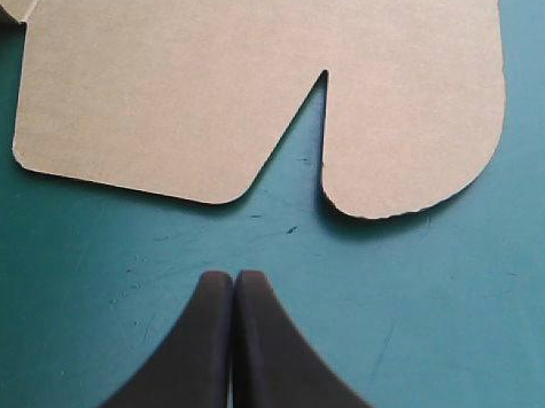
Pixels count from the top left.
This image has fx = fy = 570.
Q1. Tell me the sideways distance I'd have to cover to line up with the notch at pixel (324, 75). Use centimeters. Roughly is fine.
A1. right 5

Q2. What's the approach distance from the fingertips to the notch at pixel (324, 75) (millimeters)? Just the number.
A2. 190

